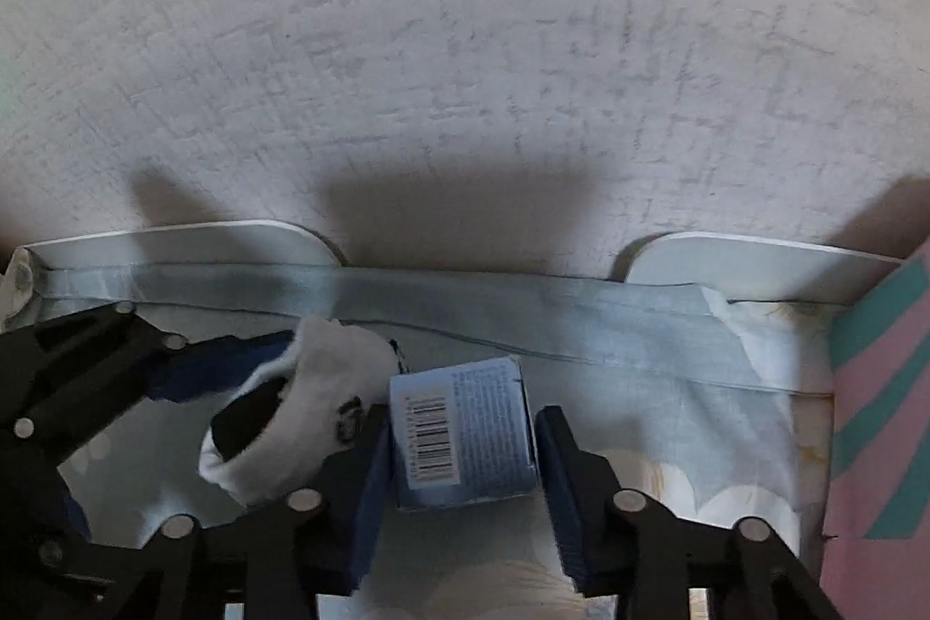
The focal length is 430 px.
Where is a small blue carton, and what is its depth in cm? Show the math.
Position in the image: (461, 435)
Edge pixels: (447, 367), (471, 505)
Apparent size = sqrt((471 - 447)**2 + (505 - 367)**2) = 140 px
Actual size ~ 3.7 cm
Distance = focal length * actual size / apparent size = 430 * 3.7 / 140 = 11.4 cm
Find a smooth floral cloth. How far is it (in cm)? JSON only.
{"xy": [672, 448], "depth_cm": 12.7}
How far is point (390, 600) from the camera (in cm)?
12.1
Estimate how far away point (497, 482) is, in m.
0.10
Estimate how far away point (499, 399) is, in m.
0.11
